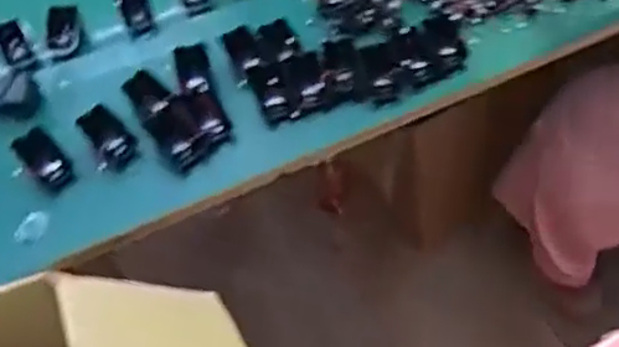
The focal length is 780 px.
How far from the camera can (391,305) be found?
1570 millimetres

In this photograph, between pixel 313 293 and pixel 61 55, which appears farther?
pixel 313 293

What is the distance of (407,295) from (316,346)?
231 mm

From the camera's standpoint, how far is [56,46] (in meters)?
1.04

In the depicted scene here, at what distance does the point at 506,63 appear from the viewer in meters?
0.97

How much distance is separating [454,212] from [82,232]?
0.95 metres

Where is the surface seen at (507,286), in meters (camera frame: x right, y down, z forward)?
(0.410, 0.234, 1.584)

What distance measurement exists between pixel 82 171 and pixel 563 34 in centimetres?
62.3

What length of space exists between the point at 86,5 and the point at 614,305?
115.0 centimetres

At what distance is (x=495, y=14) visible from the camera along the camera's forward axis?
3.283 ft

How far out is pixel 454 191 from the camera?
163.6 centimetres

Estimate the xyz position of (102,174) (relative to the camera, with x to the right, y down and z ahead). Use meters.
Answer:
(-0.234, 0.000, 0.905)

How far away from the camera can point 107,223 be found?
0.89 meters

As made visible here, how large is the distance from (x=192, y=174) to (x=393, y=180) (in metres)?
0.60

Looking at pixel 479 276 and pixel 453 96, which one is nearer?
pixel 453 96

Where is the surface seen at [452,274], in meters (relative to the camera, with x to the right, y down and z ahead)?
(0.299, 0.211, 1.613)

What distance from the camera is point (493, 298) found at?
1575 millimetres

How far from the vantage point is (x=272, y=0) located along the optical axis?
1.05 m

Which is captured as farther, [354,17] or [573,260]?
[573,260]

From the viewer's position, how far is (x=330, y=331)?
1.50m

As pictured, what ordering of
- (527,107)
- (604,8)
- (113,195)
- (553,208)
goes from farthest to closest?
(527,107) > (553,208) > (604,8) > (113,195)

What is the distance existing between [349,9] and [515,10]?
8.69 inches

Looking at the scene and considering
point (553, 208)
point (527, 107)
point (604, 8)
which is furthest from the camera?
point (527, 107)
